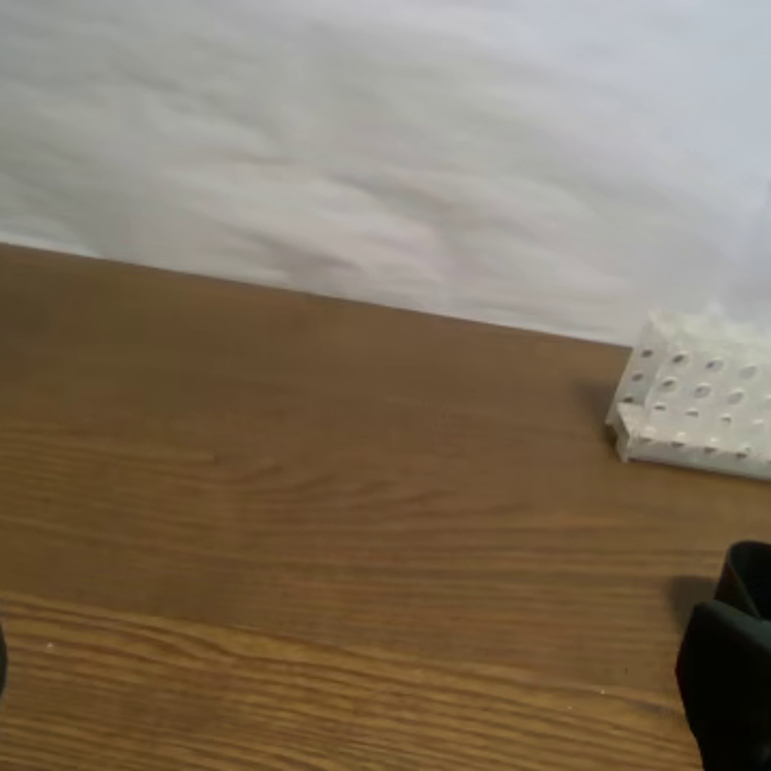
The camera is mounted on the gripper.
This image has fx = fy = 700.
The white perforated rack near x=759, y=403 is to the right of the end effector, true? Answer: Yes.
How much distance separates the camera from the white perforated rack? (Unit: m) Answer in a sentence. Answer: The estimated depth of the white perforated rack from the camera is 0.448 m.
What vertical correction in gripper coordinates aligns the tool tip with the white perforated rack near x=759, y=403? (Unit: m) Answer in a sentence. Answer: The gripper's vertical error to the white perforated rack near x=759, y=403, expressed in its own frame, is 0.136 m down.
